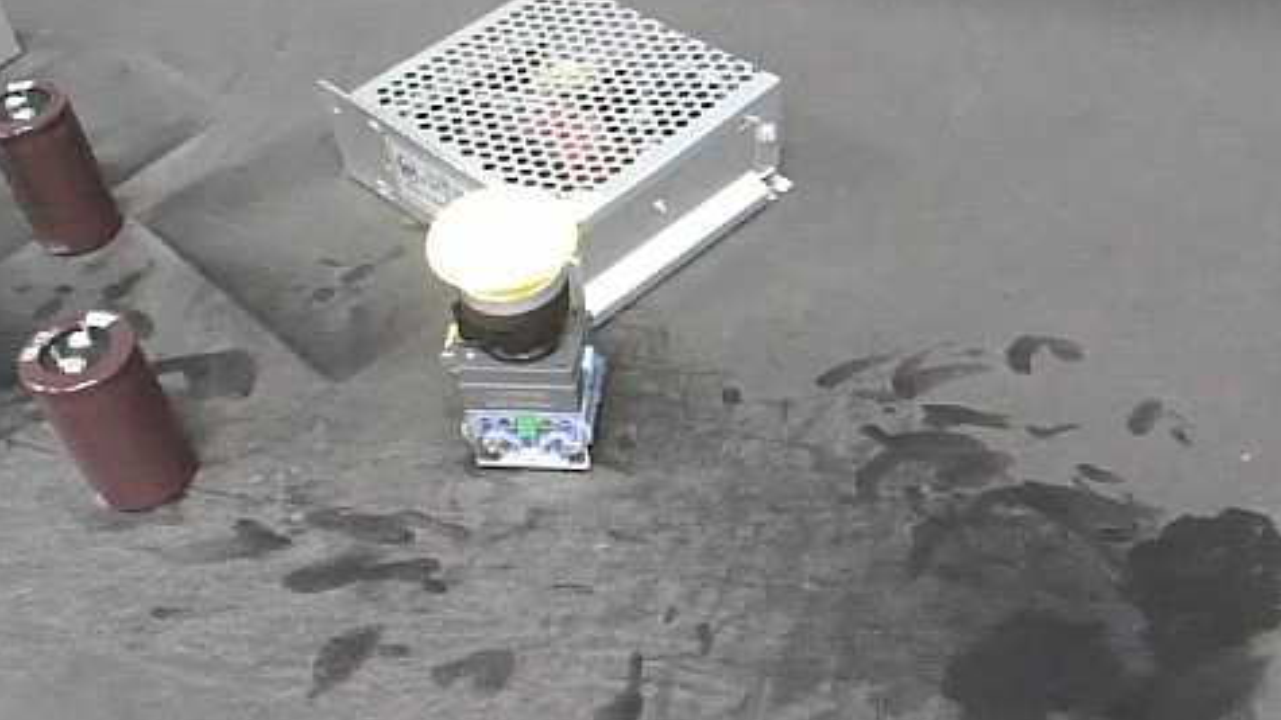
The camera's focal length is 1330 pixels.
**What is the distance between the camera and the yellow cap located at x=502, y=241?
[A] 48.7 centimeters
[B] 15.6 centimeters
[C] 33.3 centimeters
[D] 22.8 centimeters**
C

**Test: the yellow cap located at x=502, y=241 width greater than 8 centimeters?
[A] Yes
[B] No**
B

